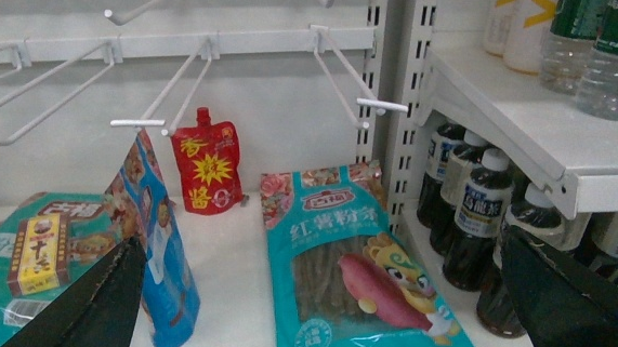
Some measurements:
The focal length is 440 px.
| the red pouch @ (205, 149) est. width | 4 inches |
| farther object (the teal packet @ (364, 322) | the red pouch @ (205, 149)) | The red pouch |
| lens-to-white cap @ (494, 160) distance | 21 inches |
